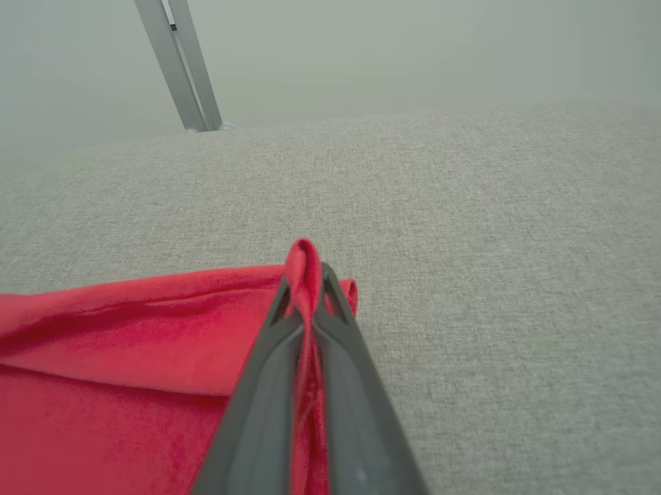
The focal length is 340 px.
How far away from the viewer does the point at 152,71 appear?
21.86 inches

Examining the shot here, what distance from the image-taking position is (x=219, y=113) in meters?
0.616

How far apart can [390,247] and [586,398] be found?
104mm

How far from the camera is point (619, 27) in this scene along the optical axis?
542 mm

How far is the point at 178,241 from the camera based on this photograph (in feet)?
0.670

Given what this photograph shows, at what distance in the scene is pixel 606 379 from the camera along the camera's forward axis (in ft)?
0.471

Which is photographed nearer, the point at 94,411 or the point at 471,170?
the point at 94,411

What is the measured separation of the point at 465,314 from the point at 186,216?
0.177m

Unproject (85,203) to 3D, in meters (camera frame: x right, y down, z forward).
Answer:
(-0.188, -0.034, 0.242)

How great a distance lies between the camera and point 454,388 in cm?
14.1

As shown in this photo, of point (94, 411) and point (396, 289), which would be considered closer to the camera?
point (94, 411)

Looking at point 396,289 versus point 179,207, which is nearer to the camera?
point 396,289

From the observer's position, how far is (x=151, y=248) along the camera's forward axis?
20.1cm

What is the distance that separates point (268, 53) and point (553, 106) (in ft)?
1.383

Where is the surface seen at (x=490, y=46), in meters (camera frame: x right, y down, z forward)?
(0.254, -0.321, 0.557)

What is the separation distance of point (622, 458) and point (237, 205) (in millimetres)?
221

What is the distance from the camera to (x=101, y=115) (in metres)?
0.604

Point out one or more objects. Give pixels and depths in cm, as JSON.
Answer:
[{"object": "garment", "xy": [63, 385], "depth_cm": 13.7}, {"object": "post", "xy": [179, 62], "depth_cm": 54.9}]
